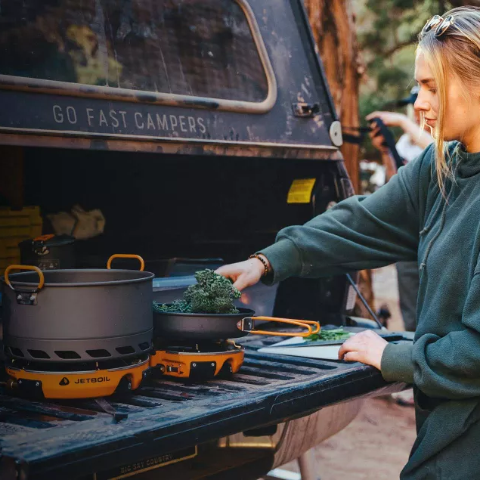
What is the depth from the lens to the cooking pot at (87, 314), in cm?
191.8
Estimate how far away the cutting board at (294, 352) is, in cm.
251.2
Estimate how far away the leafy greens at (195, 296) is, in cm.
222.1
